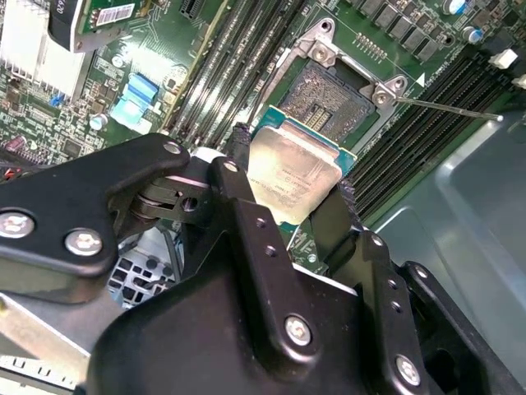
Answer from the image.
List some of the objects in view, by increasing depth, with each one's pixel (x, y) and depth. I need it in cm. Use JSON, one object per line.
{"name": "metal CPU socket", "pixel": [291, 171], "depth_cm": 14.3}
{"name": "green computer motherboard", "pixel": [187, 72], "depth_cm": 19.8}
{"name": "metal CPU socket", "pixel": [317, 98], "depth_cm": 20.0}
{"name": "black memory slot", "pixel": [408, 148], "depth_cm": 21.7}

